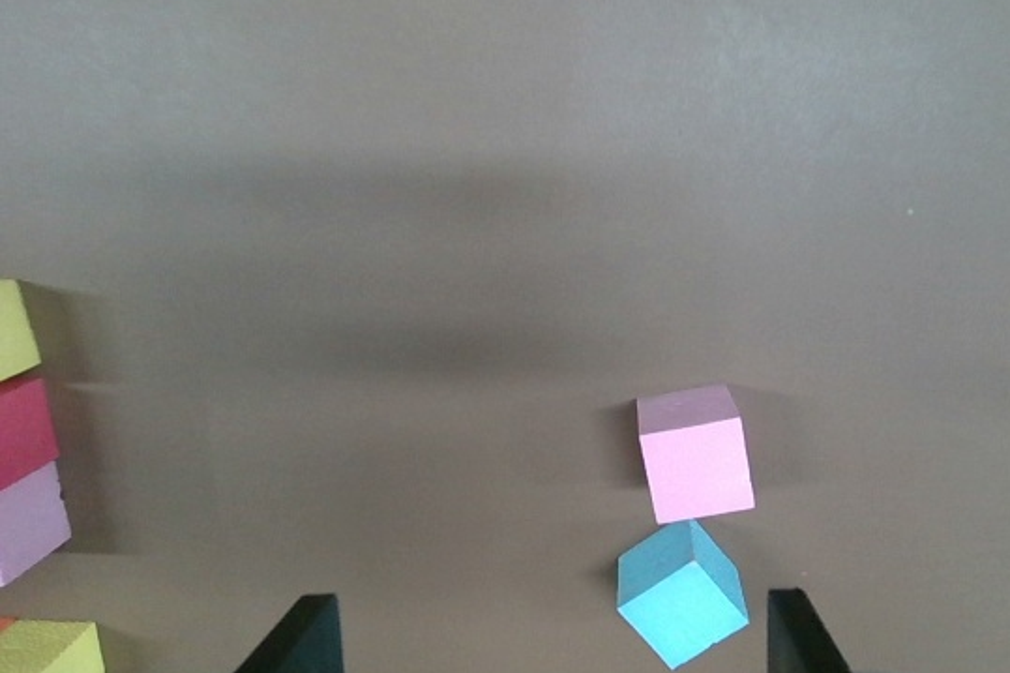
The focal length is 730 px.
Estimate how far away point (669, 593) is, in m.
0.45
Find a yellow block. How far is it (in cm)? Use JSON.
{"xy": [51, 662], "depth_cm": 50.6}
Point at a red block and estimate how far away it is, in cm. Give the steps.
Position in the image: (27, 432)
Edge pixels: (29, 373), (29, 473)
Size in the image = 473 − 373 = 100 px
Actual size ≈ 6.6 cm
Distance = focal length × actual size ÷ size in the image = 730 × 6.6 ÷ 100 = 48.2 cm
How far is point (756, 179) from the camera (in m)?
0.44
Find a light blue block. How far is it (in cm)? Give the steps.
Position in the image: (681, 597)
Edge pixels: (645, 541), (713, 644)
Size in the image = √((713 − 645)² + (644 − 541)²) = 123 px
Actual size ≈ 7.9 cm
Distance = focal length × actual size ÷ size in the image = 730 × 7.9 ÷ 123 = 46.9 cm
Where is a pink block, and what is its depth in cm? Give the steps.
Position in the image: (694, 441)
Edge pixels: (684, 390), (705, 516)
Size in the image = √((705 − 684)² + (516 − 390)²) = 128 px
Actual size ≈ 8.0 cm
Distance = focal length × actual size ÷ size in the image = 730 × 8.0 ÷ 128 = 45.6 cm
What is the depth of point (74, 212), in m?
0.46
